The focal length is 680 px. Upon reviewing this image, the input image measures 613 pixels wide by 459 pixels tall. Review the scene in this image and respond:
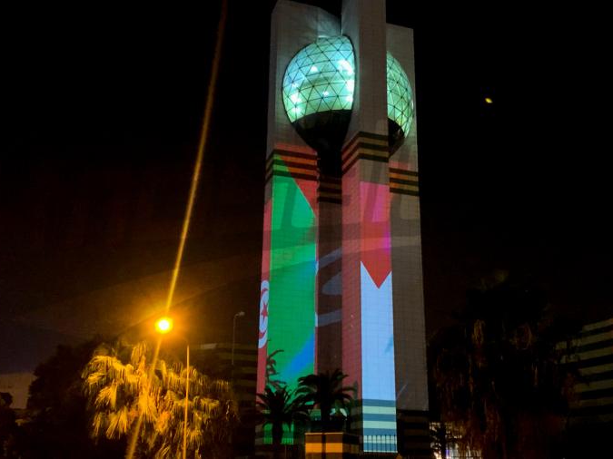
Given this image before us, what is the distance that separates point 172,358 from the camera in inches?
1063

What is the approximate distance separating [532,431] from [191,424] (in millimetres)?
12117

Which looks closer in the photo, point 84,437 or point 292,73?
point 84,437

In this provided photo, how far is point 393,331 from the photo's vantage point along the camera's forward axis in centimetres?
5610

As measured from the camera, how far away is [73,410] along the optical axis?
28.4 m

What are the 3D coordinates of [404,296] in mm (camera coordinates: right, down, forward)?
(8361, 5683, 57976)

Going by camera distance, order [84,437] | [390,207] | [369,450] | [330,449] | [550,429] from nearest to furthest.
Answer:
[330,449] < [550,429] < [84,437] < [369,450] < [390,207]

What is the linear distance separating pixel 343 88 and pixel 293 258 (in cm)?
1580

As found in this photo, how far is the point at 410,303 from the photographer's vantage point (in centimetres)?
5790

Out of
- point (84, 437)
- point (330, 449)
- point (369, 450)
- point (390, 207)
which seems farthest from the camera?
point (390, 207)

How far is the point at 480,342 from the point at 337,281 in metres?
36.9

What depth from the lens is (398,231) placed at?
194 ft

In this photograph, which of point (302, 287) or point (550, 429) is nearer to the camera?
point (550, 429)

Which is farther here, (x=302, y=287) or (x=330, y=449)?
(x=302, y=287)

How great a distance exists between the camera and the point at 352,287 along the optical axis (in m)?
56.8

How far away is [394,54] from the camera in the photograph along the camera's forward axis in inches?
2616

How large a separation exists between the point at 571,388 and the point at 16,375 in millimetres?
62978

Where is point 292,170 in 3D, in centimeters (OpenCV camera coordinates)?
(-121, -523, 6101)

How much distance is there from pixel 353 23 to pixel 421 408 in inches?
1371

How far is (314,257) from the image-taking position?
60.0m

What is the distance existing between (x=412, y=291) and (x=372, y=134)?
13.9 meters

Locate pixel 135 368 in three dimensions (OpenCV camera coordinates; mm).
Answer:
(-6346, 5186, 25562)

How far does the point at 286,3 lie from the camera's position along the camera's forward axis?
65.0 meters
